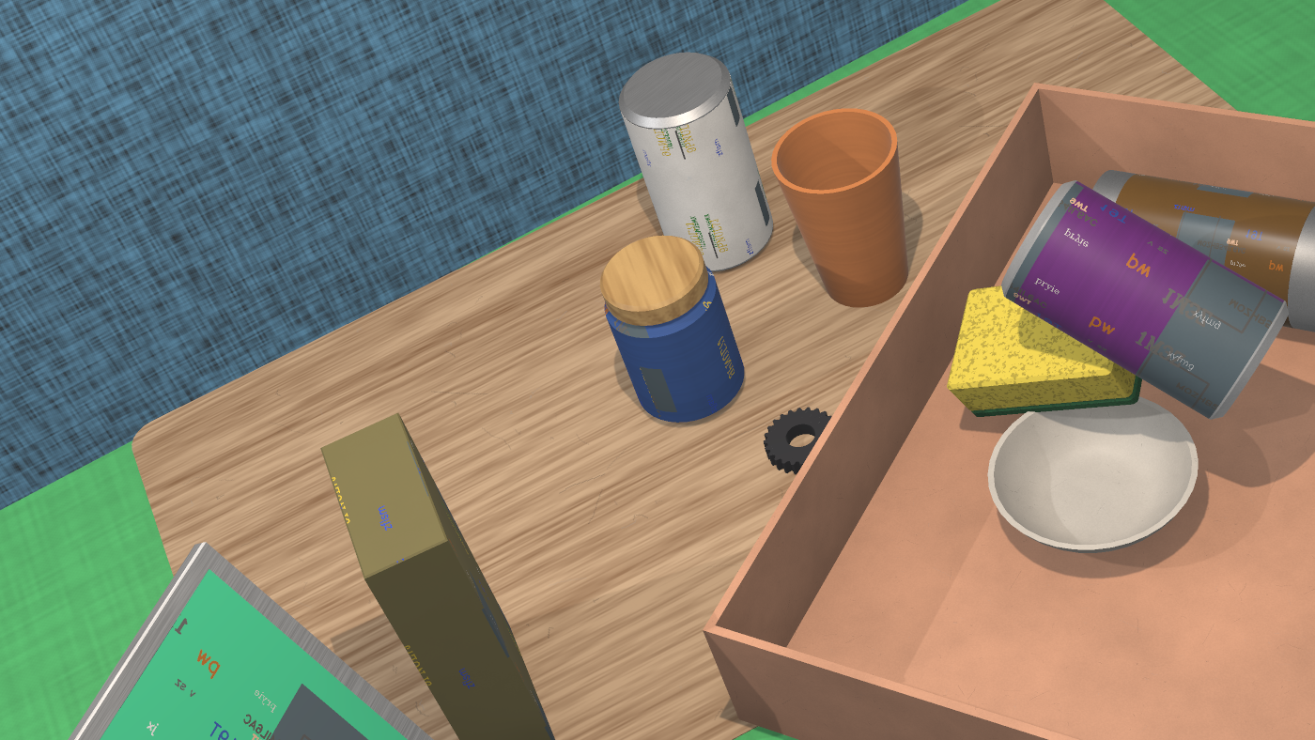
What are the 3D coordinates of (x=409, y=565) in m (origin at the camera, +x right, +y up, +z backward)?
(-0.109, -0.086, -0.877)

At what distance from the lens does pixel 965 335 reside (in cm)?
103.9

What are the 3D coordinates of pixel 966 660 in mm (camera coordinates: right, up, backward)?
(150, -140, -965)

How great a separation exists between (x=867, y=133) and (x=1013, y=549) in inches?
10.27

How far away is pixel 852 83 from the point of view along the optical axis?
129.6 cm

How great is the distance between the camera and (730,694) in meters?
0.96

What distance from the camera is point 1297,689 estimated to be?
35.74 inches

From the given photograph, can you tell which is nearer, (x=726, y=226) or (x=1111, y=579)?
(x=1111, y=579)

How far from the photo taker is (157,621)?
0.86m

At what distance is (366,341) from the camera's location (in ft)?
4.08

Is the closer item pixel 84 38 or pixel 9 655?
pixel 9 655

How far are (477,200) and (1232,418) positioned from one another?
2.249 feet

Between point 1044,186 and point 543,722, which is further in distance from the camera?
point 1044,186

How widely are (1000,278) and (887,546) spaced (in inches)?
7.72

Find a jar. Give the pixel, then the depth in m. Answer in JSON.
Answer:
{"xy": [672, 329], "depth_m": 1.069}

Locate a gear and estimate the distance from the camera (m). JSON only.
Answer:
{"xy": [788, 432], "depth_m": 1.091}

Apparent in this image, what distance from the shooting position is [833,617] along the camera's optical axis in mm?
1003

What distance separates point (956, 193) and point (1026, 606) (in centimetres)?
31.2

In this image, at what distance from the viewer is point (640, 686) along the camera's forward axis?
1.01 m
